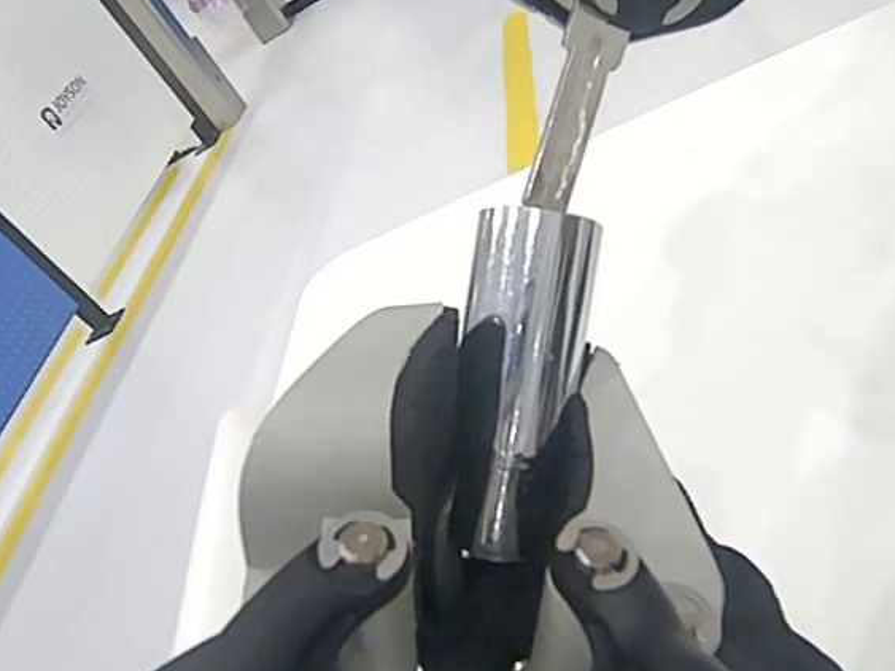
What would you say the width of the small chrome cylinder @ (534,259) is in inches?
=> 0.6 inches
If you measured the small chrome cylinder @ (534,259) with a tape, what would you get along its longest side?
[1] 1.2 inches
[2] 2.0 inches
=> 2
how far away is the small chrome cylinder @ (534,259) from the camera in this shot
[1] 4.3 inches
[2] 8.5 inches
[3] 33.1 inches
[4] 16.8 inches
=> 1
